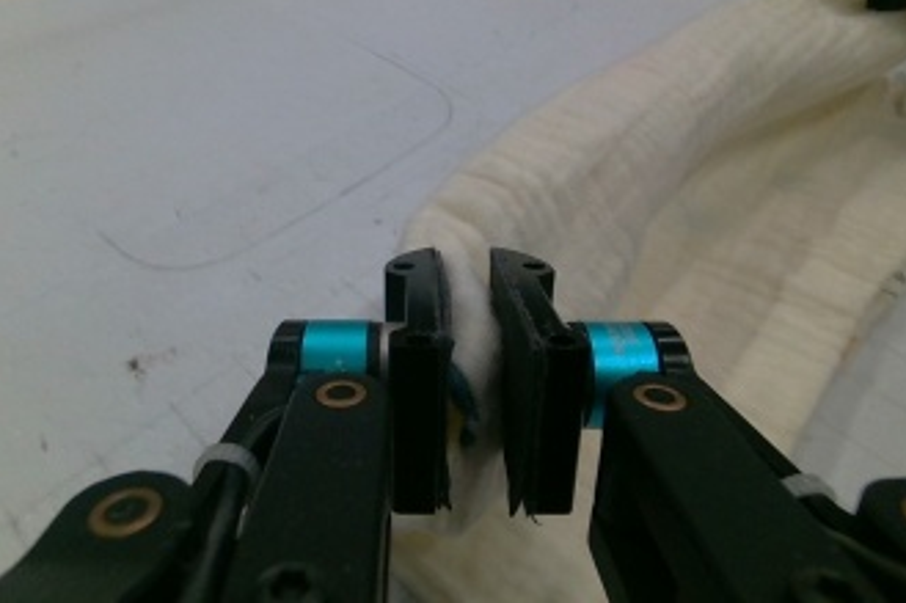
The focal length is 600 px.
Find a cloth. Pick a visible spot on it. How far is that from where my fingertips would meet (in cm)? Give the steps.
Where the fingertips would meet: at (456, 312), depth ≈ 11.4 cm
Cloth: at (722, 188), depth ≈ 21.2 cm
Ahead = object depth − fingertip depth = 21.2 − 11.4 = 9.8 cm
Right of the fingertips ≈ 10.3 cm
Down from the fingertips ≈ -3.7 cm
Distance = √(ahead² + right² + down²) = √(9.8² + 10.3² + (-3.7)²) = 14.7 cm
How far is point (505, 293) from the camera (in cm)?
9.5
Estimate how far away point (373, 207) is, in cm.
20.5
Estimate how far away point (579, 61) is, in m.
0.283
